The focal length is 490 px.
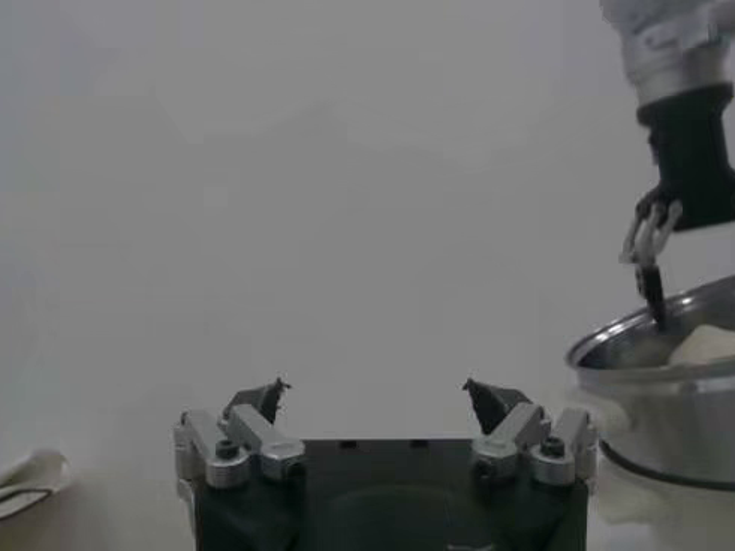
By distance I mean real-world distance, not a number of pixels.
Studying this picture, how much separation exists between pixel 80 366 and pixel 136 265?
156mm

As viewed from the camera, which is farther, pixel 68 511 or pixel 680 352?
pixel 68 511

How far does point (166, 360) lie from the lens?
0.647 metres

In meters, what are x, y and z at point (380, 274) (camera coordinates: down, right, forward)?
(-0.001, 0.017, 0.653)

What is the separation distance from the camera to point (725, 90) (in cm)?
37.6

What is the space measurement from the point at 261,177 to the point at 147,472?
1.381ft

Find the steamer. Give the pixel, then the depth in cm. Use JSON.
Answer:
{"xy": [707, 412], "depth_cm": 27.3}

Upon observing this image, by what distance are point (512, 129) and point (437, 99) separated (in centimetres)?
10.7

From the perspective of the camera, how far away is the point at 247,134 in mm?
657

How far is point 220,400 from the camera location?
0.645 meters

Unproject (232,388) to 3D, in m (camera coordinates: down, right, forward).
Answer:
(0.150, -0.179, 0.646)

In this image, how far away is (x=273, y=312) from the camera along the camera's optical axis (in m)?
0.650

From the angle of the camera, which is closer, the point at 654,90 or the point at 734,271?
the point at 654,90

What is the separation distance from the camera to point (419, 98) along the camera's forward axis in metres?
0.660

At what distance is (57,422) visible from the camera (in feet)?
2.115

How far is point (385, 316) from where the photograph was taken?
2.139ft

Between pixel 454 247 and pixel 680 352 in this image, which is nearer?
pixel 680 352

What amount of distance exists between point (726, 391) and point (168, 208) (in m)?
0.621
